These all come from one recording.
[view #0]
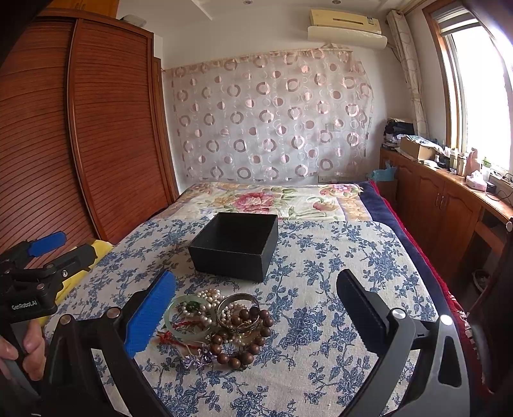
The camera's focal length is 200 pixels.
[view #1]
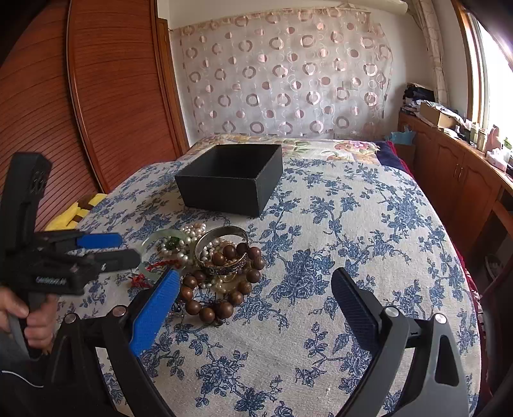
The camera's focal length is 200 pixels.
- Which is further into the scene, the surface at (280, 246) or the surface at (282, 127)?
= surface at (282, 127)
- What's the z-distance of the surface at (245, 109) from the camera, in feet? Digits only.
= 6.4
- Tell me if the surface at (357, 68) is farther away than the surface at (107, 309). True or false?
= True.
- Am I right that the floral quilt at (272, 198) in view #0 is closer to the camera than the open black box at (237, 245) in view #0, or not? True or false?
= False.
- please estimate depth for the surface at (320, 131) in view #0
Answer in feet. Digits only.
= 6.2
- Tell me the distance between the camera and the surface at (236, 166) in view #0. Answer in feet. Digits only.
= 7.4
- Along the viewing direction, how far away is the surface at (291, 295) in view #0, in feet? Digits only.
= 0.9
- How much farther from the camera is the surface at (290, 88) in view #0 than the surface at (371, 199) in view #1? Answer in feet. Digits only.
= 4.8
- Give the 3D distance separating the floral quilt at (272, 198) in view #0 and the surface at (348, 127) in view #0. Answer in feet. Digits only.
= 4.3
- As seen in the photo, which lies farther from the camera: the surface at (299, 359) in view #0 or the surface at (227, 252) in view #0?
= surface at (227, 252) in view #0
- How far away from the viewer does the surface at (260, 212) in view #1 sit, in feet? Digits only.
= 0.9
